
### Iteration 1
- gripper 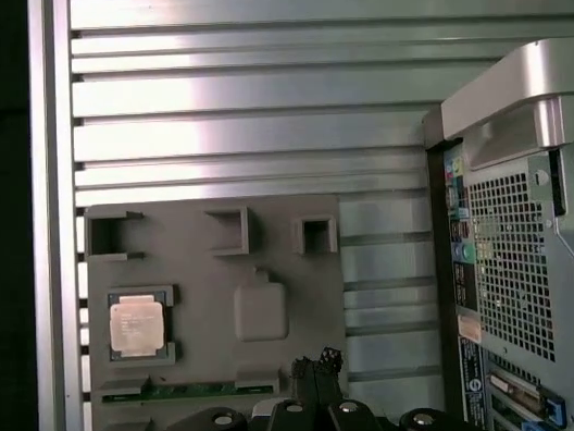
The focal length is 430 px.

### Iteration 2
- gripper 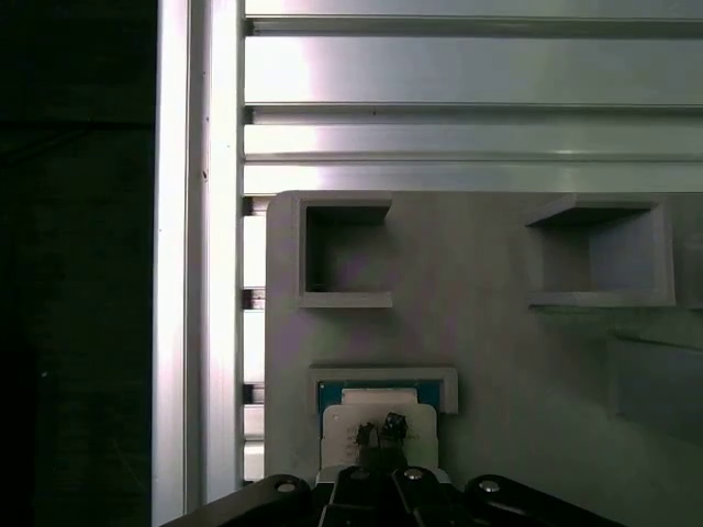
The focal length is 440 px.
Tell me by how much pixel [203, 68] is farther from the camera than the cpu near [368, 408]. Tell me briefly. Looks like 0.025 metres.

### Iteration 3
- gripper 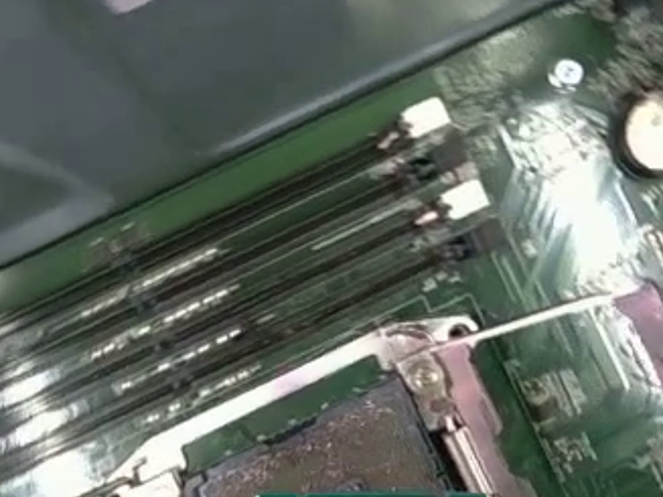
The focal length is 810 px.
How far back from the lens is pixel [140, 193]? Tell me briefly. Roughly 0.196 metres from the viewpoint.
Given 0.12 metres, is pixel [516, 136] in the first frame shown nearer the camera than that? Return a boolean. false

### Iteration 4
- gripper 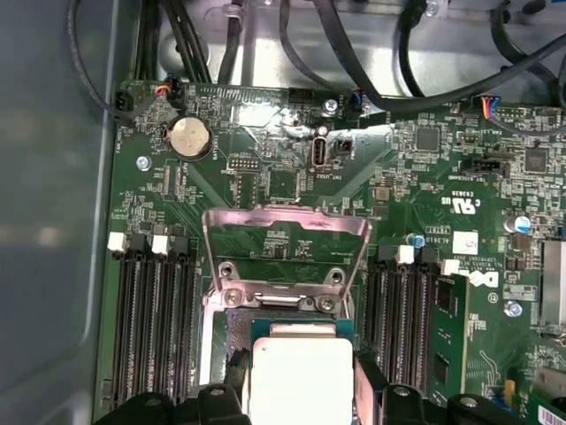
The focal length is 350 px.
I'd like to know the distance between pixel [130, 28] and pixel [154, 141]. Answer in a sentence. It's about 0.069 metres.
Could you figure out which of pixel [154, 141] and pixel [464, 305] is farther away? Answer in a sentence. It would be pixel [154, 141].
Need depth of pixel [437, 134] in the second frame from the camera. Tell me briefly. Roughly 0.191 metres from the viewpoint.

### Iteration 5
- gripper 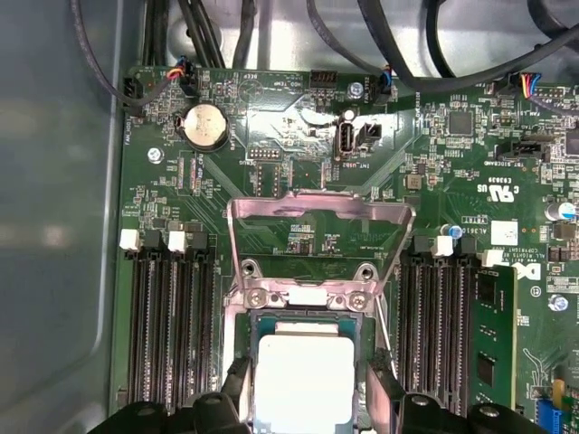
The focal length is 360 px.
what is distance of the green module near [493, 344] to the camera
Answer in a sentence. The depth is 0.149 metres.
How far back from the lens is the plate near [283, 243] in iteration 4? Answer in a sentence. The plate near [283, 243] in iteration 4 sits about 0.181 metres away.
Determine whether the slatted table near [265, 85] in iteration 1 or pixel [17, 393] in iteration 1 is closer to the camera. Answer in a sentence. It's the slatted table near [265, 85] in iteration 1.

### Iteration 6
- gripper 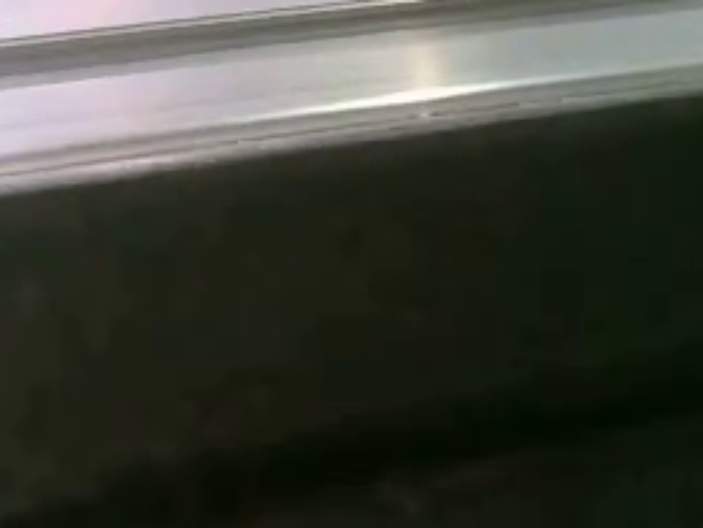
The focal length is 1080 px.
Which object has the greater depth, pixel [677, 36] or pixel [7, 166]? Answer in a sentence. Pixel [677, 36] is further.
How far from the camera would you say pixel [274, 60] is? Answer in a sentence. The depth is 0.214 metres.
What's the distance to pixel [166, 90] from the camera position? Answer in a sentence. I'd say 0.208 metres.
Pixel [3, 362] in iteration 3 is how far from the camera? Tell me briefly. About 0.194 metres from the camera.
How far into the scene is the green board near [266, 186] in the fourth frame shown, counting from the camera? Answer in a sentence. I'd say 0.182 metres.
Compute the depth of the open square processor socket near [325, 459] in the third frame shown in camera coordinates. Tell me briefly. About 0.192 metres from the camera.
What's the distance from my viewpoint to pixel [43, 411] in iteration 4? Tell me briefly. 0.142 metres from the camera.
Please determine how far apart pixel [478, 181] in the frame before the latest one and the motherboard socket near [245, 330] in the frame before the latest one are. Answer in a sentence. It's about 0.133 metres.
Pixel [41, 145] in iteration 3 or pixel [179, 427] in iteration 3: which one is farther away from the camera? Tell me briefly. pixel [179, 427] in iteration 3
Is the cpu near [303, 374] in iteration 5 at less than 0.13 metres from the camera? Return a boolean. false
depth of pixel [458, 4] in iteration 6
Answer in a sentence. I'd estimate 0.224 metres.
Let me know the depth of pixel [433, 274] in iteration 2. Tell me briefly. About 0.180 metres from the camera.
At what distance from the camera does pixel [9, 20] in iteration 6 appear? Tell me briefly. 0.205 metres from the camera.
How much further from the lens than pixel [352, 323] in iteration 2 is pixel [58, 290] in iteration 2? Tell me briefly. Around 0.821 metres deeper.
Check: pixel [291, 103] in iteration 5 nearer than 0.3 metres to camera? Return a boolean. true
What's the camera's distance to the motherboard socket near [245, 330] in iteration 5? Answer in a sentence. The depth is 0.168 metres.
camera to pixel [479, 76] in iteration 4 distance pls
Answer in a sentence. The depth is 0.199 metres.
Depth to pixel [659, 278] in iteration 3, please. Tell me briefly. 0.201 metres.
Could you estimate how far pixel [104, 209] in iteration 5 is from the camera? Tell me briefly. Around 0.162 metres.
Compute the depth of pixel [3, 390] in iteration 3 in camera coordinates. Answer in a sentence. Its depth is about 0.194 metres.
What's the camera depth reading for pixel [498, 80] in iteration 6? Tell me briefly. Around 0.221 metres.
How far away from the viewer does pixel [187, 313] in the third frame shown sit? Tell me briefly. About 0.196 metres from the camera.
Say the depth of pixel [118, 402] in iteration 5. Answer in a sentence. It's 0.166 metres away.
